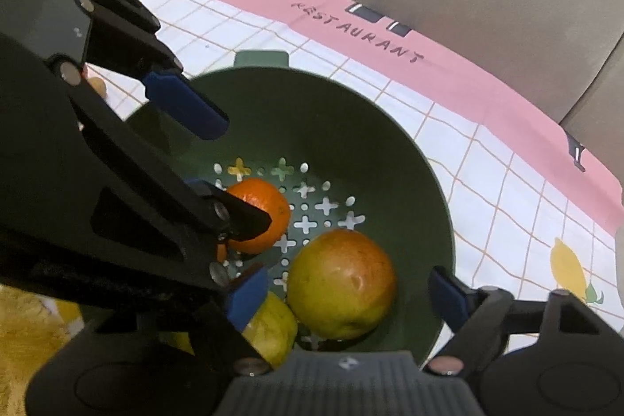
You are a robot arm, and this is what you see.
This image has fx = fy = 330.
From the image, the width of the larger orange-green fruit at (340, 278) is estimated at 6 cm.
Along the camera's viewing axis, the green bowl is 22 cm out.
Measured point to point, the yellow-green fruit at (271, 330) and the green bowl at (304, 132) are 13 cm apart.
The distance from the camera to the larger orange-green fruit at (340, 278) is 16 cm.
